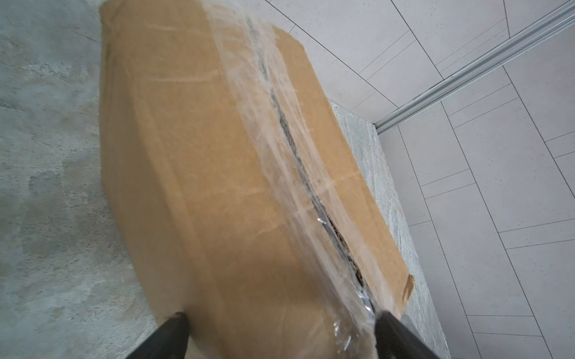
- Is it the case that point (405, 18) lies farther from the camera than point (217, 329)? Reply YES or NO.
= YES.
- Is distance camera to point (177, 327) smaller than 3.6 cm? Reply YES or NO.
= NO.
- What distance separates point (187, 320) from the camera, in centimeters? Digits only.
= 8.6
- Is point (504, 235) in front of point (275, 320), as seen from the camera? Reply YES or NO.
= NO.
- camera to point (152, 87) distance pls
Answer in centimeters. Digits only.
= 8.4
